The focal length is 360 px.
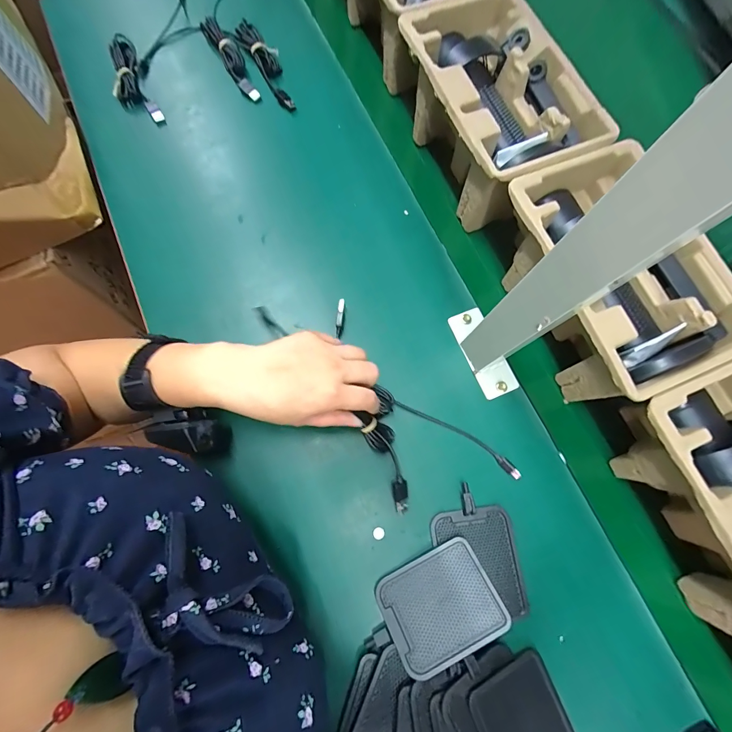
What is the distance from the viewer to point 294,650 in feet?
0.732

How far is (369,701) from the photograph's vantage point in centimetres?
30.9

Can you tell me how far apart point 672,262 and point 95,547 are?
49.9cm

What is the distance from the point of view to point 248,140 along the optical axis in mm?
455

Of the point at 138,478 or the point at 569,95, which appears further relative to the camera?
the point at 569,95

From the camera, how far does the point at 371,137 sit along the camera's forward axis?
446 millimetres

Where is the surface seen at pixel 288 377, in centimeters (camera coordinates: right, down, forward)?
(-5.9, 0.8, 27.6)

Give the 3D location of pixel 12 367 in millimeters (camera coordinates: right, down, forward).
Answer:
(-247, 1, 250)

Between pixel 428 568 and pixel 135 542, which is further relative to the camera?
pixel 428 568

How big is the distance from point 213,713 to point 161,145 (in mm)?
594

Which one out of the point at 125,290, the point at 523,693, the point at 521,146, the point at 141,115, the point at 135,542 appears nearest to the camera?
the point at 135,542

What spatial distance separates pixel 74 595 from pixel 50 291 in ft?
1.345

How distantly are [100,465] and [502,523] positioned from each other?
0.340 meters

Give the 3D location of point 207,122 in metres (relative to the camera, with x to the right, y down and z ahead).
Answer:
(-0.204, -0.313, 0.462)

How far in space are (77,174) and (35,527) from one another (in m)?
0.406

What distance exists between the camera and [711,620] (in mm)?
337

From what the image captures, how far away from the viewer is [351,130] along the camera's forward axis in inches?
17.94

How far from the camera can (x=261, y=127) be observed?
467 mm

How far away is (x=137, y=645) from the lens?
15.9 centimetres

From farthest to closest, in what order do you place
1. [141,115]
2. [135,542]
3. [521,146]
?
[141,115] → [521,146] → [135,542]

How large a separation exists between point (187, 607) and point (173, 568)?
22 millimetres

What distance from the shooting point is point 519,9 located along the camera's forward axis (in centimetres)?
39.1

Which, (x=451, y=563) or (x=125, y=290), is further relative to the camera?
(x=125, y=290)
